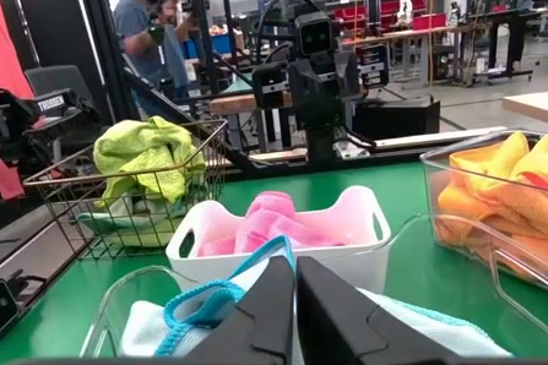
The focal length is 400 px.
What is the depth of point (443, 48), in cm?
501.8
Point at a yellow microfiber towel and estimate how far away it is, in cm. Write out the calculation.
Position in the image: (140, 146)
Edge pixels: (95, 159), (202, 159)
Size in pixels = 202 - 95 = 107 px
Real size ≈ 15.1 cm
Distance from the camera = focal length · real size / size in pixels = 400 · 15.1 / 107 = 56.4 cm
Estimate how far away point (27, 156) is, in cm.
79.6
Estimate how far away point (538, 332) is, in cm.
31.6
